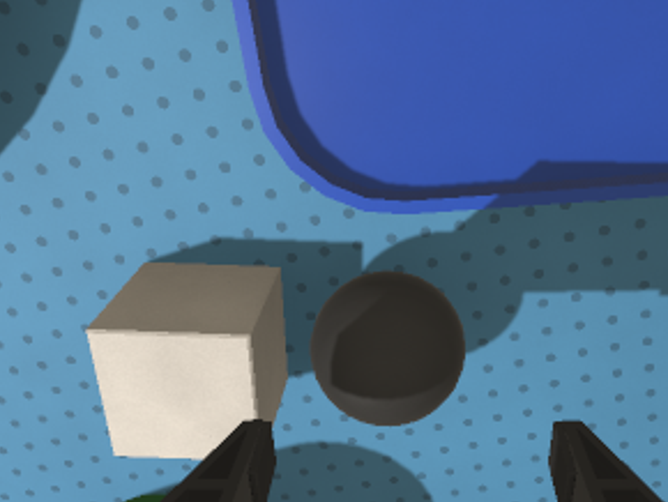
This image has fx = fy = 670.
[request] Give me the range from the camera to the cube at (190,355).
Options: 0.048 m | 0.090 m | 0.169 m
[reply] 0.169 m
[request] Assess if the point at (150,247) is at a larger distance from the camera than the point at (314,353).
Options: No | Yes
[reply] Yes
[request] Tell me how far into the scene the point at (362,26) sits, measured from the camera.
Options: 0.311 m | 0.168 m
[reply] 0.168 m
